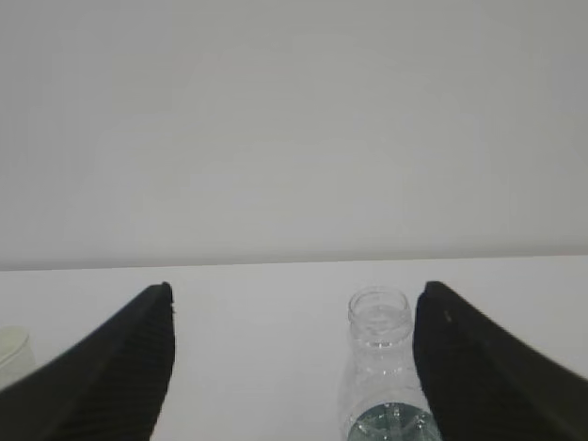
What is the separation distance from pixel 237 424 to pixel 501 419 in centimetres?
33.3

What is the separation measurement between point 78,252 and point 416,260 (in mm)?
452

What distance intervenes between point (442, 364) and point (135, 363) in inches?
2.54

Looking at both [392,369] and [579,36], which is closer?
[392,369]

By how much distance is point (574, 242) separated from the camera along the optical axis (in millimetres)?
505

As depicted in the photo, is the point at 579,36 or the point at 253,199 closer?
the point at 579,36

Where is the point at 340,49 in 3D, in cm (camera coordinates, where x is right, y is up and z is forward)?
(4.4, 16.3, 43.5)

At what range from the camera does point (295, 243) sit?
0.58 m

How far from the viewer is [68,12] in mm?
470

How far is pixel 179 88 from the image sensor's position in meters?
0.49

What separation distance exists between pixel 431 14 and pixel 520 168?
0.596 feet

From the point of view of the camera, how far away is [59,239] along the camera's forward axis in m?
0.64

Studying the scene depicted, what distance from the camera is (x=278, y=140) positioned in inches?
19.78

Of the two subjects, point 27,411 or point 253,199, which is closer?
point 27,411

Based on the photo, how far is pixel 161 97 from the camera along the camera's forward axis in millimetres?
501

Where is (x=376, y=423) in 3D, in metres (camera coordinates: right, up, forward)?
(0.040, -0.098, 0.229)

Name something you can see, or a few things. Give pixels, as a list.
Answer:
- Nongfu Spring water bottle (381, 378)

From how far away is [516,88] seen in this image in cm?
42.4
